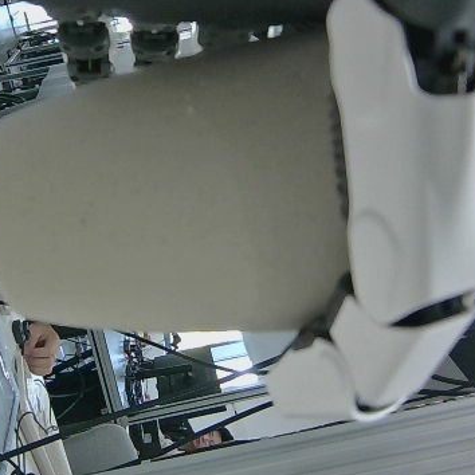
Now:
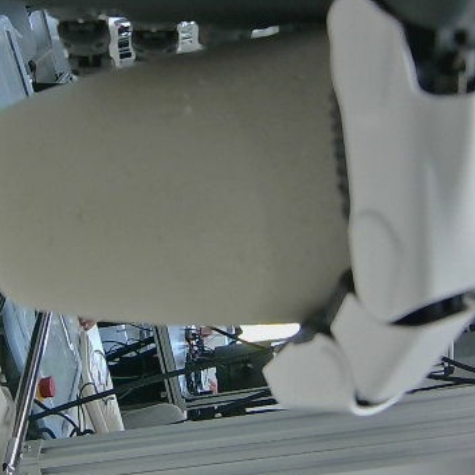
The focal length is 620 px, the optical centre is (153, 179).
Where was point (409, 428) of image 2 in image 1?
[392, 453]
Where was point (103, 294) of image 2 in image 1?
moved
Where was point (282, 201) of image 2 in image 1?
moved
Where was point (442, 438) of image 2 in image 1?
[426, 460]
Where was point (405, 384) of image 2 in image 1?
on the gripper
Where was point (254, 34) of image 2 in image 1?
moved
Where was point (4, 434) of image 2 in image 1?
out of view
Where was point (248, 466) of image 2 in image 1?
out of view
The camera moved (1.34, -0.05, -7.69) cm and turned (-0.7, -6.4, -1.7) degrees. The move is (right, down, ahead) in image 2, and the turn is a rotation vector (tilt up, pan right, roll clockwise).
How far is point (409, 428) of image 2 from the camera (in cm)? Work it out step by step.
Match in image 1: (392, 453)
Lens distortion: small
With the camera's turn undone = (392, 453) rotated by (0.7, 6.4, 1.7) degrees = (465, 466)
Shift in x = 465 - 409 = 56 px
Pixels from centre = 465 - 153 = 312 px
Depth = (focal length * move right - pixels from centre * move ahead) / shift = (620 * 1.34 - 312 * (-7.69)) / 56 = (830.8 - (-2399.28)) / 56 = 3230.08 / 56 = 57.7 cm
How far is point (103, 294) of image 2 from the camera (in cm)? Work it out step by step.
Match in image 1: it moved, so can't triangulate
Depth by eye ≈ 11.7 cm
